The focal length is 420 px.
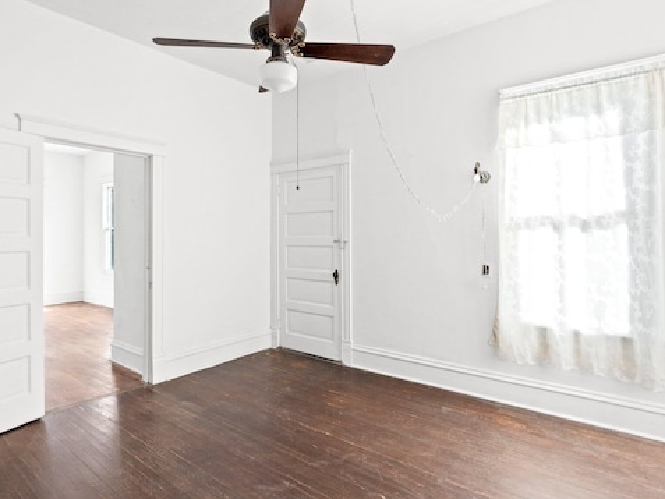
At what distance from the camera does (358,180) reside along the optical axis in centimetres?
430

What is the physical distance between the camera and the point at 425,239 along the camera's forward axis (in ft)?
12.8

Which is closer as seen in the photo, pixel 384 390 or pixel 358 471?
pixel 358 471

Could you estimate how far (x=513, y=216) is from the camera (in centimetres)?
340

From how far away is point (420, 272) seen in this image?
393 cm

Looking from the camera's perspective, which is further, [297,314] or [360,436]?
[297,314]

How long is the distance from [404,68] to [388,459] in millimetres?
3274

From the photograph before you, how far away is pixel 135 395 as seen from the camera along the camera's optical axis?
352 centimetres

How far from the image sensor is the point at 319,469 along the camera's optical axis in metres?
2.50

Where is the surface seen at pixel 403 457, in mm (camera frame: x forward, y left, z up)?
(2655, -422, -1264)

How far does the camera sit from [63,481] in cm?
227

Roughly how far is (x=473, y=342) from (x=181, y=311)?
106 inches

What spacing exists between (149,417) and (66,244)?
20.8 feet

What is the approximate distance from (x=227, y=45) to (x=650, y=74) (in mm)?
2741

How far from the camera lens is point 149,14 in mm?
3101

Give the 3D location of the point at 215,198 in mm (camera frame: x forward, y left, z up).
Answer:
(4364, 1259, 547)

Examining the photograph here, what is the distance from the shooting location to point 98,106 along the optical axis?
330 centimetres

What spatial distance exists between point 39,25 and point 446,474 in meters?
4.12

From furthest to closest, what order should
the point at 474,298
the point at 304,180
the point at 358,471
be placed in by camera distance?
the point at 304,180
the point at 474,298
the point at 358,471

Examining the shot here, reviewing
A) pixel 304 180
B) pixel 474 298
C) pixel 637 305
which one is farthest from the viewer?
pixel 304 180

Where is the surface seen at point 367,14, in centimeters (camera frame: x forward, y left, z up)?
(326, -27, 186)

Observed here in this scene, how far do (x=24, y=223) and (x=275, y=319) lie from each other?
287cm

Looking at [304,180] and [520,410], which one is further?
[304,180]
